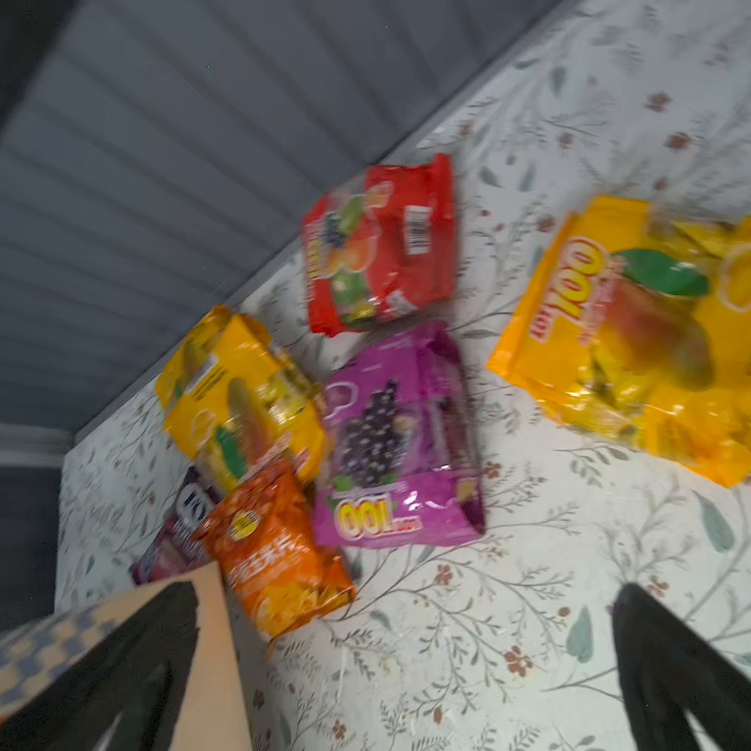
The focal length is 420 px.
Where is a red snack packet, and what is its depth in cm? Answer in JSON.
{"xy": [378, 233], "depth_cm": 37.9}
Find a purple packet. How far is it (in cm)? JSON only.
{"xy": [398, 486], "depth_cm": 30.5}
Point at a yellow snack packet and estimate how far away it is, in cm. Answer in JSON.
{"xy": [678, 335], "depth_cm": 23.2}
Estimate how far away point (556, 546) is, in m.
0.31
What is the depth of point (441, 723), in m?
0.32
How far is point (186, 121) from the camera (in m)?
0.42
